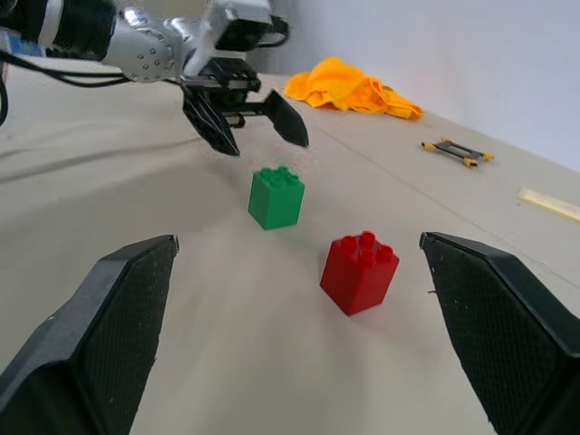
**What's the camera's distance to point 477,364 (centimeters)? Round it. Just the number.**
8

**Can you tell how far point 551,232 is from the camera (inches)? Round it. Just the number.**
15

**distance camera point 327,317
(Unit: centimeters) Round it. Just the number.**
22

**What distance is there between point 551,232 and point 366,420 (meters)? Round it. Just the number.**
0.34

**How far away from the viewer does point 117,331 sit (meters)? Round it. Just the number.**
0.07

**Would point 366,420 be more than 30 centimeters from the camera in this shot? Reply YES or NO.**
NO

